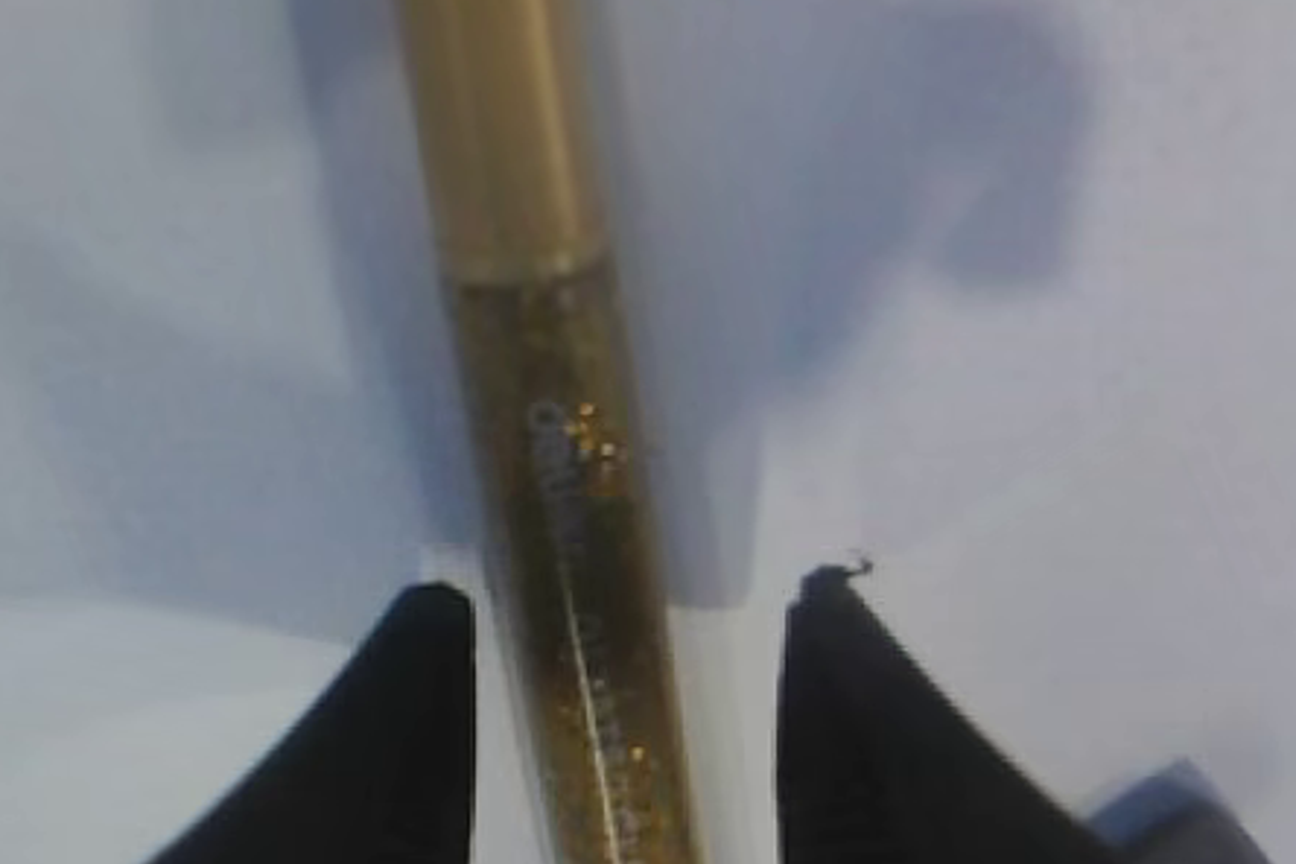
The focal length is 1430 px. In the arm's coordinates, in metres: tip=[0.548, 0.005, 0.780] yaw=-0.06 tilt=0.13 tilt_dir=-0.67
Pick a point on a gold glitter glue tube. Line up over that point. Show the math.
Gold glitter glue tube: at (544, 445)
Going straight down, the gripper lands at: (629, 669)
Error right in the picture ≈ -0.006 m
Error up in the picture ≈ 0.022 m
Picture right, in the arm's axes = (cos(yaw), sin(yaw)) = (cos(-0.06), sin(-0.06)) = (0.998, -0.060)
Picture up, in the arm's axes = (-sin(yaw), cos(yaw)) = (0.060, 0.998)
Move = error right * picture right + error up * picture up = -0.006 * (0.998, -0.060) + 0.022 * (0.060, 0.998) = (-0.005, 0.022) m
Target = tip + move = (0.548, 0.005) + (-0.005, 0.022) = (0.543, 0.027) m
Distance to move = sqrt((-0.005)^2 + 0.022^2) = 0.023 m
Lined up before the move (within 0.02 m)? 0.023 >= 0.02, so no
